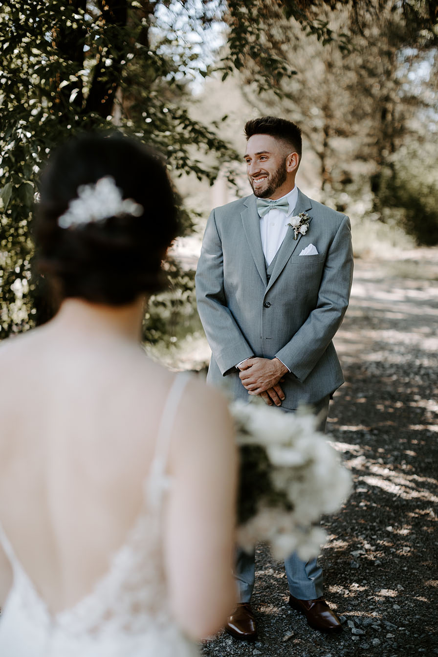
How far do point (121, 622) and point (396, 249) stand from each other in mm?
21450

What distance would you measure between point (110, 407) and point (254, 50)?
4.10 meters

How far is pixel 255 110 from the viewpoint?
14.2 m

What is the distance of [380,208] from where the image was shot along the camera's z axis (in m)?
23.0

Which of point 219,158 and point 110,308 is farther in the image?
point 219,158

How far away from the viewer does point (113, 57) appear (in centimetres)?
405

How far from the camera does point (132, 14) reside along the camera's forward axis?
385cm

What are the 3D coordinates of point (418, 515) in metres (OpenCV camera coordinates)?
(1.45, 1.36, 4.09)

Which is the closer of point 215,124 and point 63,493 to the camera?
point 63,493

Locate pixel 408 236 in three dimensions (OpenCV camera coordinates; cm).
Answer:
(758, -366, 2248)

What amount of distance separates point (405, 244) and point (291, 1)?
18.8 m

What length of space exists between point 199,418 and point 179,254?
4.39 m

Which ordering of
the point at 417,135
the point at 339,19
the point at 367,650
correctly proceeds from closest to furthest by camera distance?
the point at 367,650 → the point at 339,19 → the point at 417,135

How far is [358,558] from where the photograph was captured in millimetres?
3580

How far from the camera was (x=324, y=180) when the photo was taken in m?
19.4

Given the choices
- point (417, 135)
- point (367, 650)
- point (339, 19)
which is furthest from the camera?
point (417, 135)

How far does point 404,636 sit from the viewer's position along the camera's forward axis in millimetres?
2859

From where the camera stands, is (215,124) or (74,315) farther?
(215,124)

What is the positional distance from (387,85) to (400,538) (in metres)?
15.0

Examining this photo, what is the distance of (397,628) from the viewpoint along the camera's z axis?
2.92 m

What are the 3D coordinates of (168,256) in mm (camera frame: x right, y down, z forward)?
(-422, -603, 4742)

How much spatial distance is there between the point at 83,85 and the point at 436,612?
13.5 feet

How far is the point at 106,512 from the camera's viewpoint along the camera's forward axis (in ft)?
3.71
